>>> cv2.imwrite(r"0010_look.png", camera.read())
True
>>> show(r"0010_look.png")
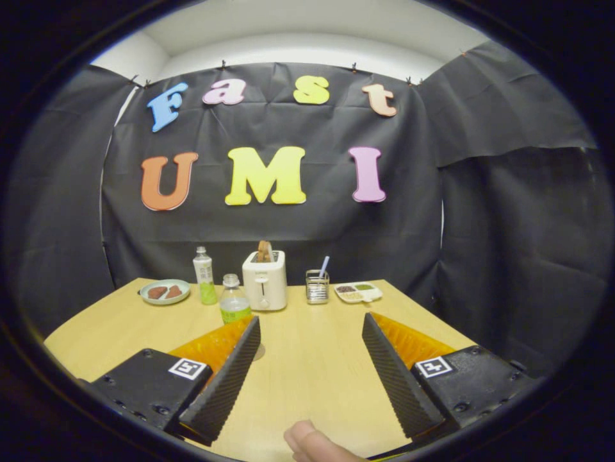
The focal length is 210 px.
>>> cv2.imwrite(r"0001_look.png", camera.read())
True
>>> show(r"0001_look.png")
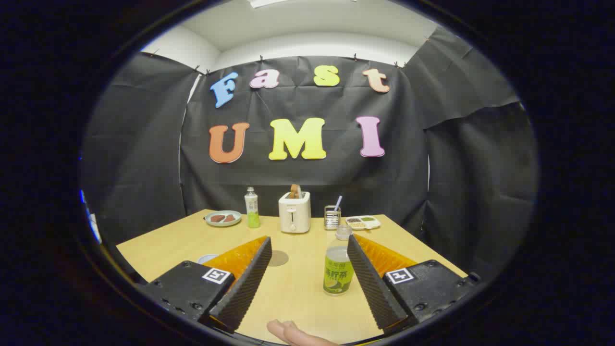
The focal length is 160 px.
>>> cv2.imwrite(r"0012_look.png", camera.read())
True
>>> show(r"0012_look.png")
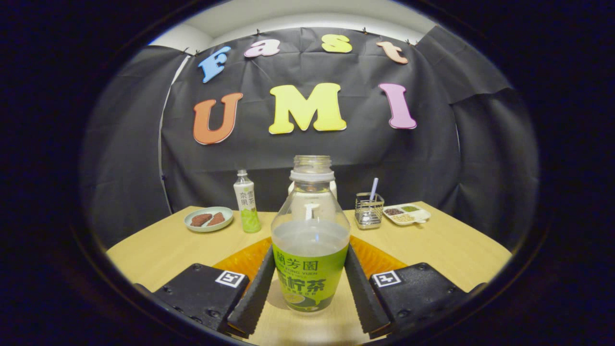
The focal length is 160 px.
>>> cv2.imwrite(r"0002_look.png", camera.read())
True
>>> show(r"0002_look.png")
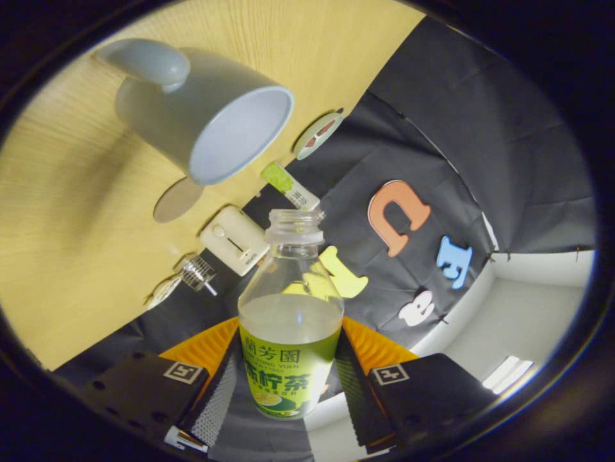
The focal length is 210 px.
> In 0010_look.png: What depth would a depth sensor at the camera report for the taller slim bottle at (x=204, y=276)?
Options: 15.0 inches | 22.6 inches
22.6 inches
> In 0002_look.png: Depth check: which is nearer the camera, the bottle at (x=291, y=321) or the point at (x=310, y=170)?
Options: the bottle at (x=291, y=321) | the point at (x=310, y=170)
the bottle at (x=291, y=321)
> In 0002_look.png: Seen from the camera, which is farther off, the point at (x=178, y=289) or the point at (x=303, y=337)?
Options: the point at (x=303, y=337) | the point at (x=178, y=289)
the point at (x=178, y=289)
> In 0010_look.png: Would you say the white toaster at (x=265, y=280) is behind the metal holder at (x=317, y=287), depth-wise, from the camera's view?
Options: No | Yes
No
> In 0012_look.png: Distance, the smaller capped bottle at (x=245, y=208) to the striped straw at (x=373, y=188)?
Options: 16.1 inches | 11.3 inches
16.1 inches
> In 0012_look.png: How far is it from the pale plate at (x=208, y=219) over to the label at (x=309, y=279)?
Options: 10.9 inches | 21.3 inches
21.3 inches
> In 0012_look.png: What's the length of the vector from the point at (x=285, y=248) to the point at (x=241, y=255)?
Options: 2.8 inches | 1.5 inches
1.5 inches
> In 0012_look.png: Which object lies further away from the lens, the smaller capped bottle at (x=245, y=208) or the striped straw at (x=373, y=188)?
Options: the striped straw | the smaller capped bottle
the striped straw
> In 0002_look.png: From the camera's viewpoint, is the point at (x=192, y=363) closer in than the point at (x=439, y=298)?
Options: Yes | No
Yes
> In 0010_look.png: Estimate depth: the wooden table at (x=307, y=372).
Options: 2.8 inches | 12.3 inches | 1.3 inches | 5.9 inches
12.3 inches
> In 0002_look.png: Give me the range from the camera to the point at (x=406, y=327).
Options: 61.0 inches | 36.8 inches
36.8 inches
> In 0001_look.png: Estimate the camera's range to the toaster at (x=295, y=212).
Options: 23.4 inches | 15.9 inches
23.4 inches
